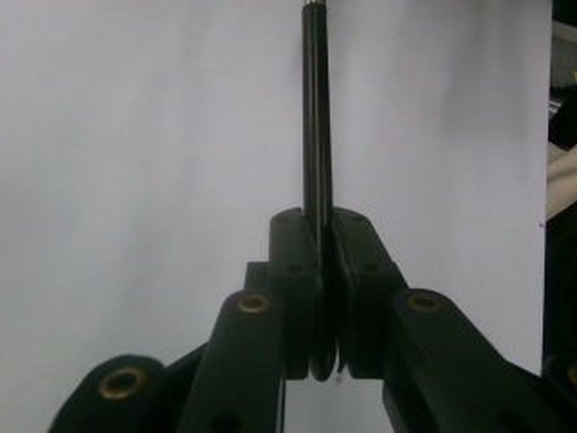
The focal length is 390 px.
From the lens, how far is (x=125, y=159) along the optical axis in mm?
182

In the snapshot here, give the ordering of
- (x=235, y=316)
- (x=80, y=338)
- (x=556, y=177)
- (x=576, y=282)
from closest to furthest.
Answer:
(x=235, y=316), (x=80, y=338), (x=576, y=282), (x=556, y=177)

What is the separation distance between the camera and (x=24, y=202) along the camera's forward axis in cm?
16.4

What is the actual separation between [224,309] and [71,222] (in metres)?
0.125

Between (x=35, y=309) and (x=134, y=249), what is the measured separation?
0.042m

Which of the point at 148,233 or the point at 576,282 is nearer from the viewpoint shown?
the point at 148,233

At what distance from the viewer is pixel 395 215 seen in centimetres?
19.4

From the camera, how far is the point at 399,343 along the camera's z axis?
68 millimetres

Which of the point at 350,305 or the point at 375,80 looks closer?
the point at 350,305

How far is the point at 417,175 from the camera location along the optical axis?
0.207 metres

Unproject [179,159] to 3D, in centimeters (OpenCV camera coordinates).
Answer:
(-5.2, -2.7, 18.7)

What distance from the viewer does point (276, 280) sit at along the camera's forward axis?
7.9 centimetres

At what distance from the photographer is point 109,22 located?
0.218m

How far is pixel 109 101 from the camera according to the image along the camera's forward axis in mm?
194

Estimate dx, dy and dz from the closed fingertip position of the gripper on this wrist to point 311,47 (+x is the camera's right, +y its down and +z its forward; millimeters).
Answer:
(0, -60, 9)

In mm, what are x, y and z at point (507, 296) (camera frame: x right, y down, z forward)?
(103, 38, 184)

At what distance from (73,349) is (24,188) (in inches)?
2.94

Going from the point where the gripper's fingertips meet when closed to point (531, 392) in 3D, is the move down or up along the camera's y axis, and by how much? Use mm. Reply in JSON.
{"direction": "down", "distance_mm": 16}

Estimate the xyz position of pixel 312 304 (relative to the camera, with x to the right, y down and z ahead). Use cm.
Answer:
(0.5, 1.8, 8.0)

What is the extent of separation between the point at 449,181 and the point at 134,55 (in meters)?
0.183

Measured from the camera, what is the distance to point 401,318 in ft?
0.225

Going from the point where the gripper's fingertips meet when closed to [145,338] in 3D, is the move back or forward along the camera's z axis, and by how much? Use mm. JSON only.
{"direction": "forward", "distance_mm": 36}

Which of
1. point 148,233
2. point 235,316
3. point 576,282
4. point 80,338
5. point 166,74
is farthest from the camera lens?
point 576,282

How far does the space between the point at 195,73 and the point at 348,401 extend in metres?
0.178

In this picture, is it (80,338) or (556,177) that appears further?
(556,177)

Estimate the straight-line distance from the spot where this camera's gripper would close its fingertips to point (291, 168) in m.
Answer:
0.088

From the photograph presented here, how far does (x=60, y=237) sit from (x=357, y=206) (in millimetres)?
134
